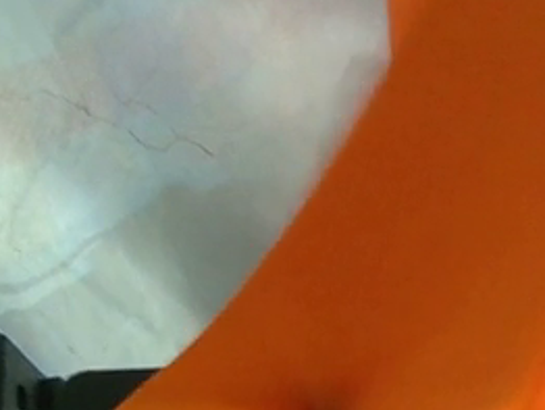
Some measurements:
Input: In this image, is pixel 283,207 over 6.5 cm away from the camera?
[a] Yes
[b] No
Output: a
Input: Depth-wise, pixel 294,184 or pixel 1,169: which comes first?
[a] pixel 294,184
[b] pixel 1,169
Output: a
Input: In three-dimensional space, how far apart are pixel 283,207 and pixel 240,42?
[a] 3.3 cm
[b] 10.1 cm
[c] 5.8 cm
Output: a
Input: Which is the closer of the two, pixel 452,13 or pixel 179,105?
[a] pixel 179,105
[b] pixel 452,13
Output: b
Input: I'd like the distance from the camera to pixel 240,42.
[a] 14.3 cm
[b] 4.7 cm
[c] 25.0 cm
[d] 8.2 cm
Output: a
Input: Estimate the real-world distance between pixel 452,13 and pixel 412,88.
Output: 1.3 cm
